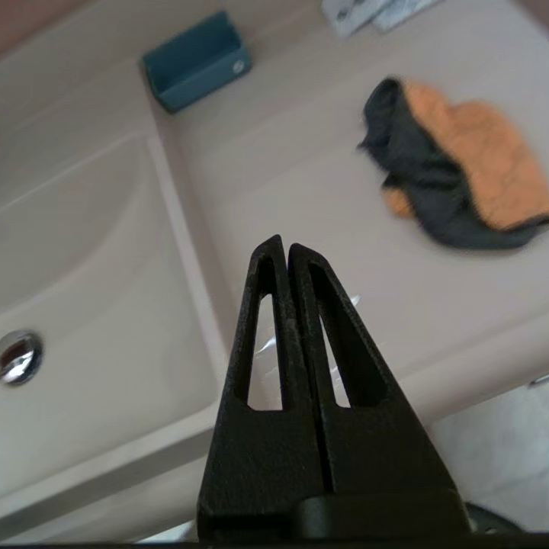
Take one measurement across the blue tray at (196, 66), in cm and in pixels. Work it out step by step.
Real span ≈ 7.7 cm
Opposite edges: (179, 35), (211, 92)
Apparent span = √((211 - 179)² + (92 - 35)²) = 65 px
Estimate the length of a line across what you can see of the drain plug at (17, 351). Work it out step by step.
Real span ≈ 6.8 cm
Opposite edges: (7, 384), (25, 330)
Apparent span = √((25 - 7)² + (384 - 330)²) = 57 px
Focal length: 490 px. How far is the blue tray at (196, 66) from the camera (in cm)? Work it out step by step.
Distance = focal length × real span / apparent span = 490 × 7.7 / 65 = 58.0 cm
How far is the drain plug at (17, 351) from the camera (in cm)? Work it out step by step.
Distance = focal length × real span / apparent span = 490 × 6.8 / 57 = 58.5 cm
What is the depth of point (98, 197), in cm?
56.8
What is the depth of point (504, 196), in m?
0.39
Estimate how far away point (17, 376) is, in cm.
59.3
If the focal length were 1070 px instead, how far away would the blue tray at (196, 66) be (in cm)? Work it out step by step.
Distance = focal length × real span / apparent span = 1070 × 7.7 / 65 = 126.8 cm
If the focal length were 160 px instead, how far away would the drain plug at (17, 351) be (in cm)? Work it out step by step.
Distance = focal length × real span / apparent span = 160 × 6.8 / 57 = 19.1 cm
